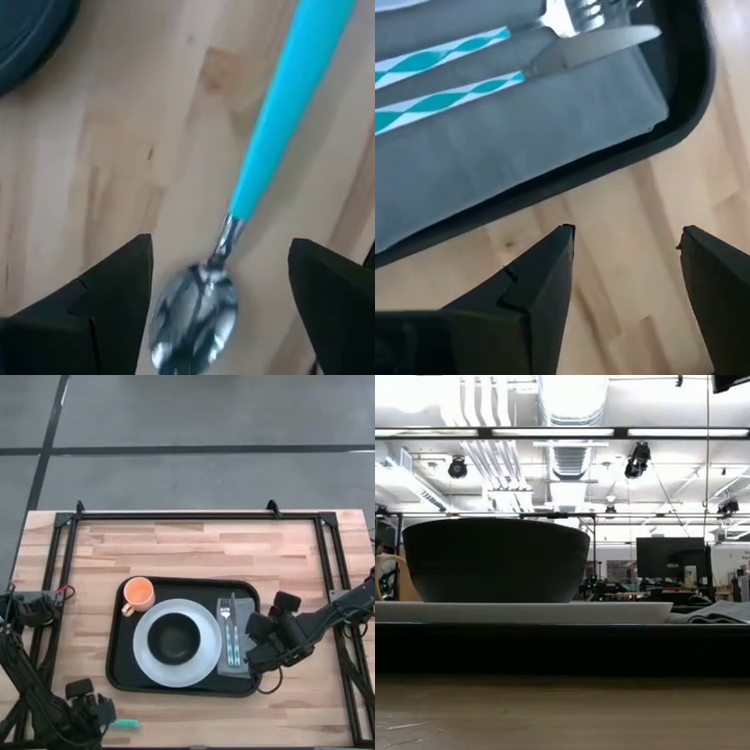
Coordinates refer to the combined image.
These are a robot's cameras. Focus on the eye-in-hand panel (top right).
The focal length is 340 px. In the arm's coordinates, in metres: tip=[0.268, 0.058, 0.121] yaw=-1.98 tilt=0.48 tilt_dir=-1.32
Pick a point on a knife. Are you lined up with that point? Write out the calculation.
Knife: at (460, 92)
Going straight down, the gripper lands at: (543, 201)
Error right in the picture ≈ -0.051 m
Error up in the picture ≈ 0.067 m
Picture right, in the arm's axes = (cos(yaw), sin(yaw)) = (cos(-1.98), sin(-1.98)) = (-0.398, -0.917)
Picture up, in the arm's axes = (-sin(yaw), cos(yaw)) = (0.917, -0.398)
Move = error right × picture right + error up × picture up = -0.051 × (-0.398, -0.917) + 0.067 × (0.917, -0.398) = (0.082, 0.020) m
Goal = tip + move = (0.268, 0.058) + (0.082, 0.020) = (0.350, 0.078) m
Length of the move = √(0.082² + 0.020²) = 0.084 m
Lined up (within 0.02 m)? 0.084 ≥ 0.02, so no
